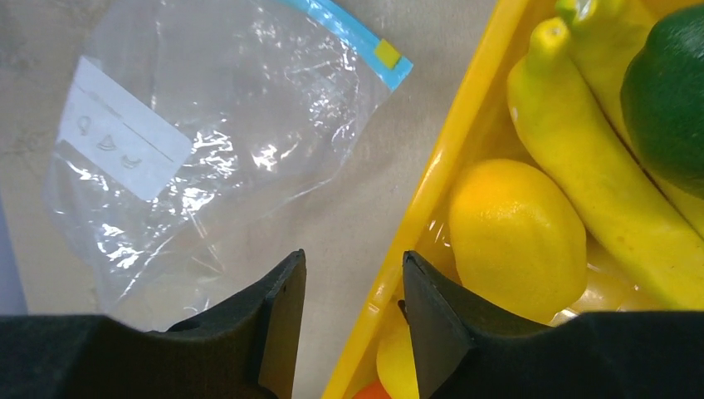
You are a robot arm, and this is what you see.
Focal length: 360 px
Q1. Output the position of the lemon relative to the camera: x, y, z in cm, axes x right, y down, z forward.
A1. (7.0, 1.7, 16.2)

Q2. Give the avocado's location relative to the fingertip point as (x, y, z) in cm; axes follow the camera with x right, y down, z forward.
A2. (10.2, -6.2, -3.3)

